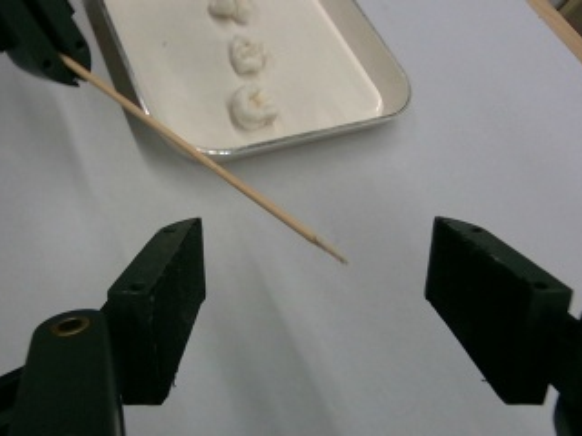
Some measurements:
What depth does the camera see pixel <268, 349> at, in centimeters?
Around 15.3 cm
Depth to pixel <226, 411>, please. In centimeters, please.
Around 13.9 cm
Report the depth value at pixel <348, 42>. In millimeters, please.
Around 252 mm
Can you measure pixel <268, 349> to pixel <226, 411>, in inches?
Around 1.0 in
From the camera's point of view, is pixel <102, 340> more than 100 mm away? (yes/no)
No
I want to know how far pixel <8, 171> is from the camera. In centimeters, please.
Around 15.2 cm
